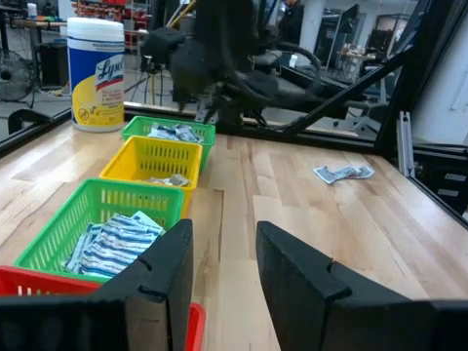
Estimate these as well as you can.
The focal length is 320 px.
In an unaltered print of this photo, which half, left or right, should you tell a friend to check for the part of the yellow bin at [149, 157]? left
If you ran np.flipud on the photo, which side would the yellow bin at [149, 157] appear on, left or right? left
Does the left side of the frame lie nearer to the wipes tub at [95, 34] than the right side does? yes
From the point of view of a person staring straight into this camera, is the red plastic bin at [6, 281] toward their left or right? right
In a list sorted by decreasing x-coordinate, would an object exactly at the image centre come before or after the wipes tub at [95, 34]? before
